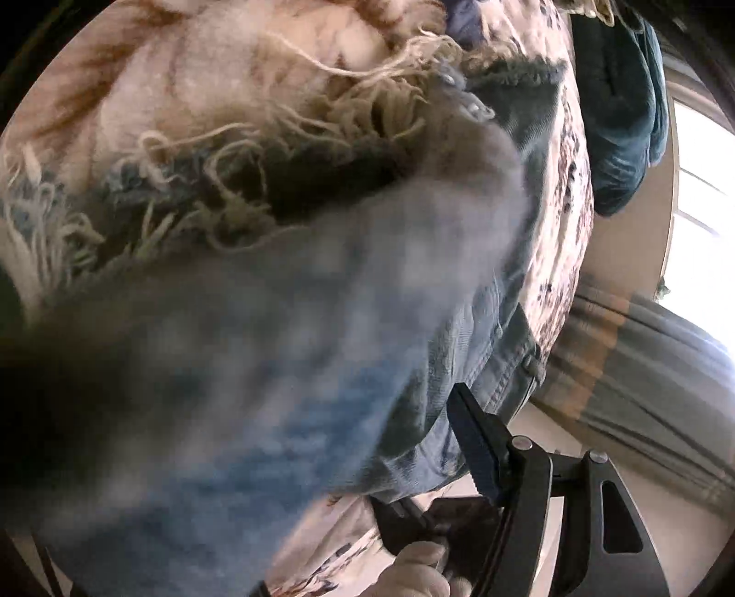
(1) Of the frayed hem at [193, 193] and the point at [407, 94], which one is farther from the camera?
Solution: The point at [407, 94] is farther.
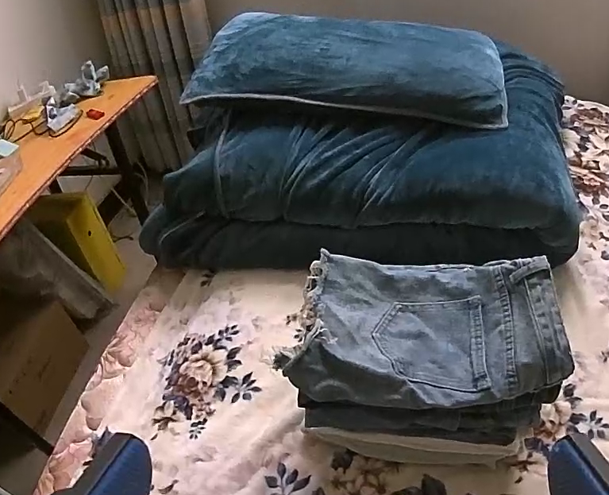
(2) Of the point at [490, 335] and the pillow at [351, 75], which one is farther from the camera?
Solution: The pillow at [351, 75] is farther.
